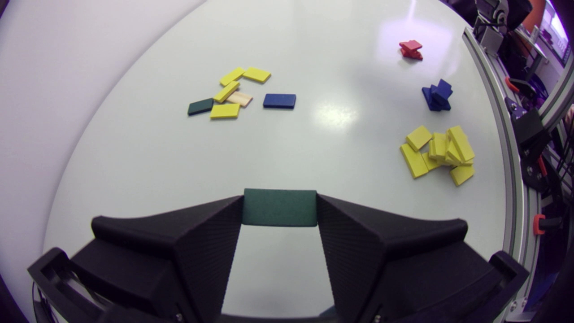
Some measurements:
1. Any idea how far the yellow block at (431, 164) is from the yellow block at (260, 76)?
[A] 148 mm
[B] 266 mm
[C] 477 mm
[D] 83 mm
B
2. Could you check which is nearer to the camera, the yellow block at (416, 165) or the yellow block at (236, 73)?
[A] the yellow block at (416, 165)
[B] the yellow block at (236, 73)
A
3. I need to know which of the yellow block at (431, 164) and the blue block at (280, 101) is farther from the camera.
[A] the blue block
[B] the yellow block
A
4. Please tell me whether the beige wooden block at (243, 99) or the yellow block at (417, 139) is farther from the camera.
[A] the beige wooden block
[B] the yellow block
A
